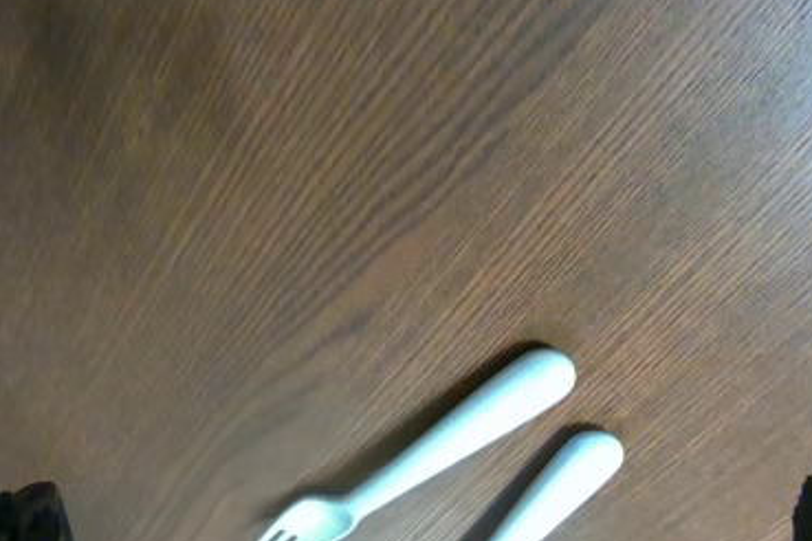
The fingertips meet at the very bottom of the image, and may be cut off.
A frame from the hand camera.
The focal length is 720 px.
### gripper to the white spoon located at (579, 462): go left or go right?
right

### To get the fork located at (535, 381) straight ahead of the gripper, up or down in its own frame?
down

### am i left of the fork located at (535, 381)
Yes.

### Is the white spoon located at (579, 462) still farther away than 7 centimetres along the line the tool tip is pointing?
Yes.

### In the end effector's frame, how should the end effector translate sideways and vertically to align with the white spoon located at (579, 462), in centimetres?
right 6.0, down 10.5

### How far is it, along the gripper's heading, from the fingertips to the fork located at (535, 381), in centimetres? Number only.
13.5

